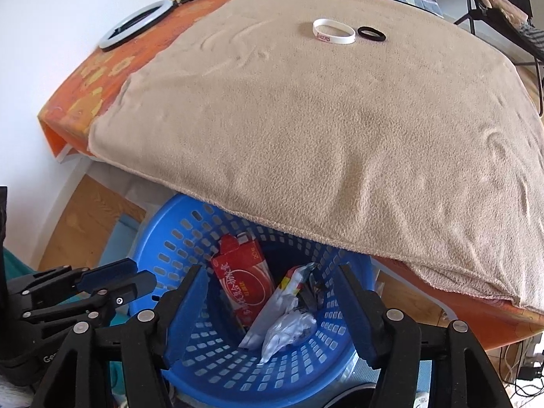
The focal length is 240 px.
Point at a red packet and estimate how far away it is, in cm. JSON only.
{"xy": [239, 266], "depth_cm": 36.3}
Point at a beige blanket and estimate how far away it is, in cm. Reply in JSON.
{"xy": [407, 148], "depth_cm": 17.9}
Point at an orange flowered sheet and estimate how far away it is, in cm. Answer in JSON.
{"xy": [95, 83], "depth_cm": 35.2}
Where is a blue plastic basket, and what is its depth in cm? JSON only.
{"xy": [216, 372], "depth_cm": 22.0}
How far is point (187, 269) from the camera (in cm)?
32.4
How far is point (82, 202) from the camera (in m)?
0.621
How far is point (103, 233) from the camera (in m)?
0.562
